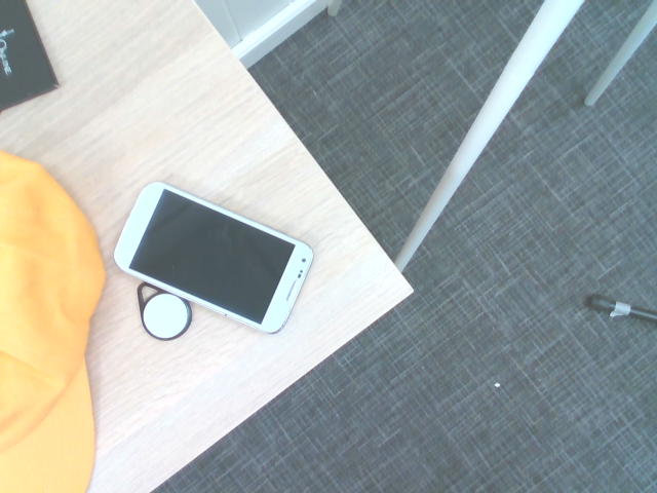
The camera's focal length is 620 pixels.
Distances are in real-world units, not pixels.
Could you work out the distance between point (x=104, y=199) and point (x=2, y=303)?
Answer:
Around 0.100 m.
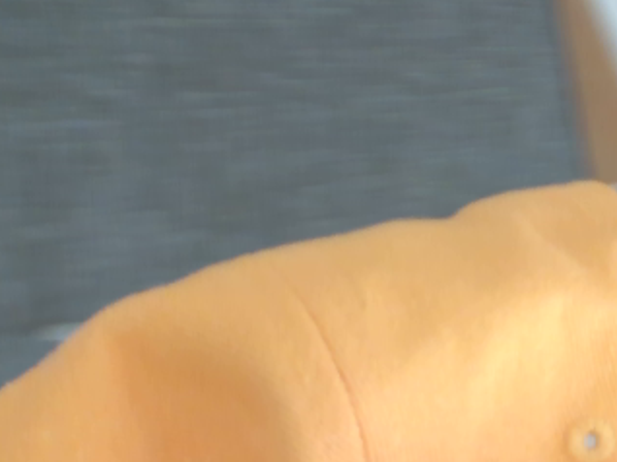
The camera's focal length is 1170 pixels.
Could you work out the distance between point (x=35, y=45) and point (x=88, y=294)?
Answer:
Around 0.277 m.
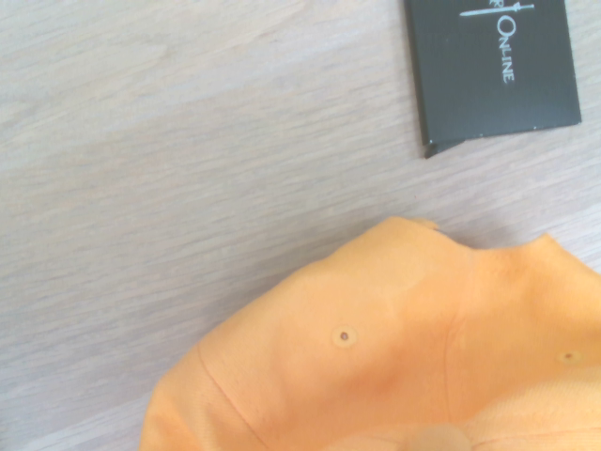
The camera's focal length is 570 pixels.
Could you work out the distance between point (x=272, y=23) and point (x=180, y=170)?
Answer:
Around 0.064 m.
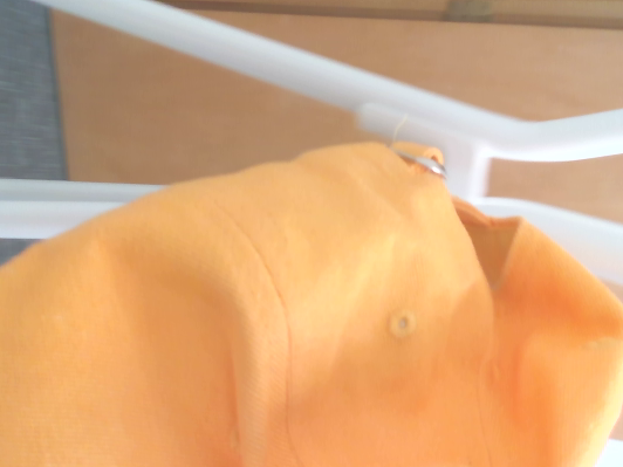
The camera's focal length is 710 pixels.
Could you work out the distance between point (x=299, y=15) and point (x=445, y=40)?
Answer:
Around 0.366 m.
